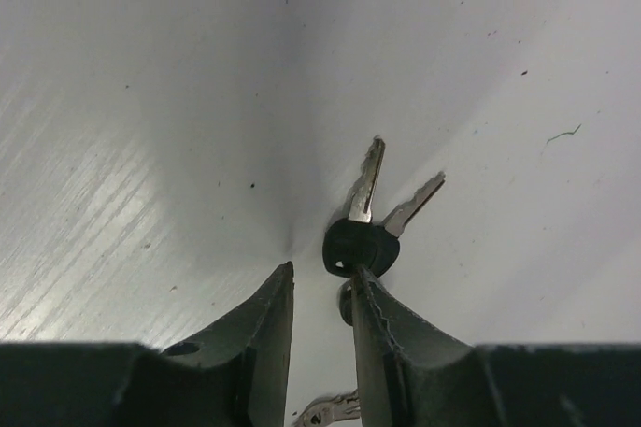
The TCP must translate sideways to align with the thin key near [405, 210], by 34 millimetres right.
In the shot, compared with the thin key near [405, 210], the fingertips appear lower.
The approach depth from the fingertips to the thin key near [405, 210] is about 27 millimetres.
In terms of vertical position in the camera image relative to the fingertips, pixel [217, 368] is further down.
